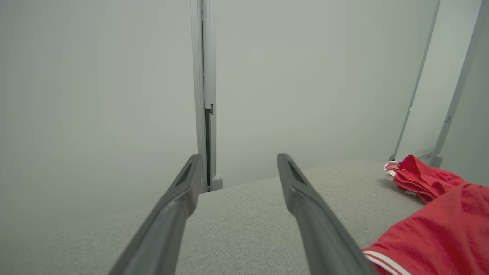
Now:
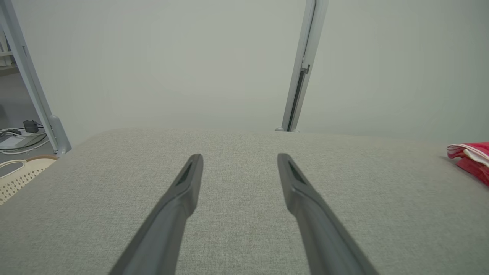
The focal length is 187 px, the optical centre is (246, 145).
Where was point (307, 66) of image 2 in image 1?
[210, 106]
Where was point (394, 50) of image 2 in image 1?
[292, 78]
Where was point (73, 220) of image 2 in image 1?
out of view
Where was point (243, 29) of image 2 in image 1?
[116, 70]
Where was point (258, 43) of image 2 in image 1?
[142, 86]
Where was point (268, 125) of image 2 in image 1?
hidden
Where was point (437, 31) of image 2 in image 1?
[324, 57]
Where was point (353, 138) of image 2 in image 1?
[277, 188]
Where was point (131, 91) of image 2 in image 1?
out of view
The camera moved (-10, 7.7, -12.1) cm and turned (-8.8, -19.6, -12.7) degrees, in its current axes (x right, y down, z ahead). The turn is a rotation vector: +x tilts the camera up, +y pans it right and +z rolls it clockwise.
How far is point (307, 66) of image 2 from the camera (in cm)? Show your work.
Match in image 1: (210, 106)
Lens distortion: small
Without the rotation = (210, 106) rotated by (8.8, 19.6, 12.7) degrees = (287, 75)
Disparity in x = 287 - 307 = -20 px
Pixels from centre = 287 - 246 = 41 px
Depth = (focal length × move right - pixels from centre × move ahead) / disparity = (187 × (-10) - 41 × (-12.1)) / (-20) = (-1870 - (-496.1)) / (-20) = -1373.9 / (-20) = 68.7 cm
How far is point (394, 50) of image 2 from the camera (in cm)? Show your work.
Match in image 1: (292, 78)
Lens distortion: too large to triangulate
Estimated depth ≈ 66.1 cm
